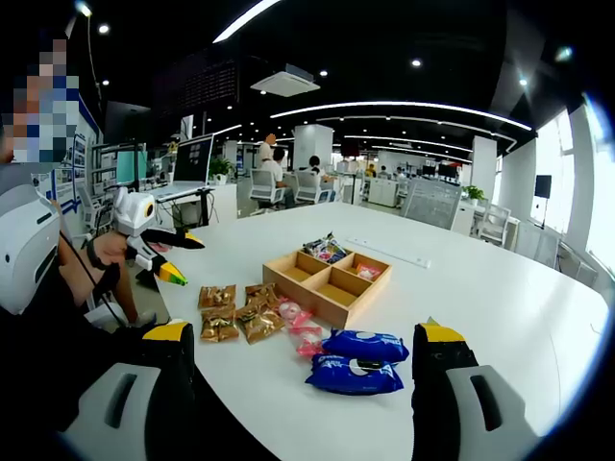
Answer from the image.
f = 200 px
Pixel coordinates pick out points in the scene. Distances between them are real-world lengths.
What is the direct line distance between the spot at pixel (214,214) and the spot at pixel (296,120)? 450.6 centimeters
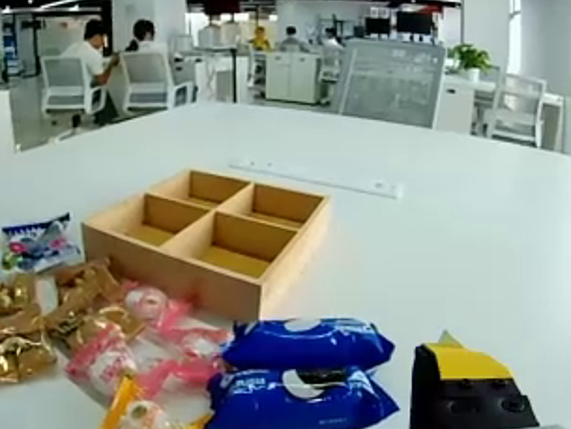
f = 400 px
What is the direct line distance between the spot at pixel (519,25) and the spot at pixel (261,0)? 397.5 centimeters
